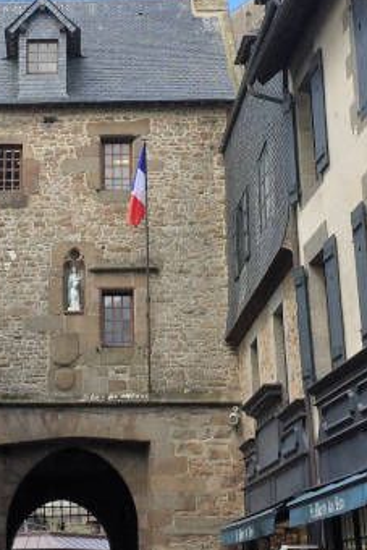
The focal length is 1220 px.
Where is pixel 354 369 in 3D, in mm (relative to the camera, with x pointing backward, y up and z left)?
(-12348, -930, -1700)

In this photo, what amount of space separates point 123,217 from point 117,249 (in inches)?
24.9

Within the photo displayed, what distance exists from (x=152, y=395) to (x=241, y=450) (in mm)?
1800

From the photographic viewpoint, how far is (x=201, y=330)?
72.1 feet

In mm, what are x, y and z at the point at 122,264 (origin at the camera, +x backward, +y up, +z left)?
(-22139, 192, 1109)

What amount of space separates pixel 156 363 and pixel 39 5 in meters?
7.47

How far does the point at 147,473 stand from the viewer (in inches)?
854

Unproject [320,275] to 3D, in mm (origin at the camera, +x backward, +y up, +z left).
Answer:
(-14440, -4, -1607)

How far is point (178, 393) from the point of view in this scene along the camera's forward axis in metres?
21.6

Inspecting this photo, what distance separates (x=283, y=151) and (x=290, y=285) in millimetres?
1744

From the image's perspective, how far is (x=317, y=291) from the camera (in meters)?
14.4

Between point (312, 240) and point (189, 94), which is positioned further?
point (189, 94)

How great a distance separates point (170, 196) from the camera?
2253cm

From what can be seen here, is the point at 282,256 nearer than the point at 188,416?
Yes

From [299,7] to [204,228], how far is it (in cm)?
897

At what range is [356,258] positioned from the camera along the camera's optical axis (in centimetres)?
1220

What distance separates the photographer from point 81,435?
21.3 meters

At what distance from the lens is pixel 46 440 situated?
2147 cm

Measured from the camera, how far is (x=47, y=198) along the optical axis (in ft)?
73.6

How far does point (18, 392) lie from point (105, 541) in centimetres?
1812
